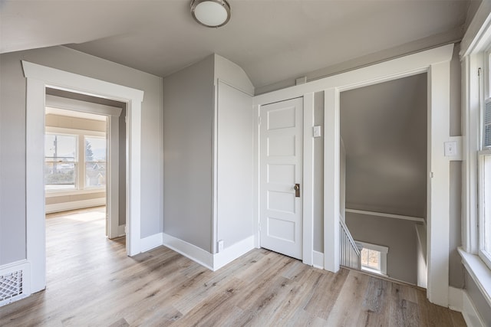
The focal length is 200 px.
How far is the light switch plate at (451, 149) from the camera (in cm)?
163.8
